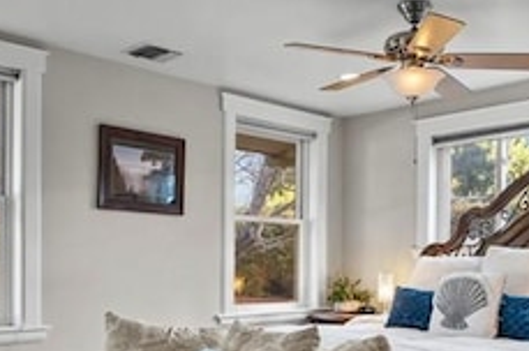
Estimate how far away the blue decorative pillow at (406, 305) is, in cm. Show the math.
Edge pixels: (389, 308), (433, 308)
Physical size: about 24.9 cm
Size in the image = 433 - 389 = 44 px
Focal length: about 710 px
Distance from the camera = focal length * physical size / size in the image = 710 * 24.9 / 44 = 401.8 cm
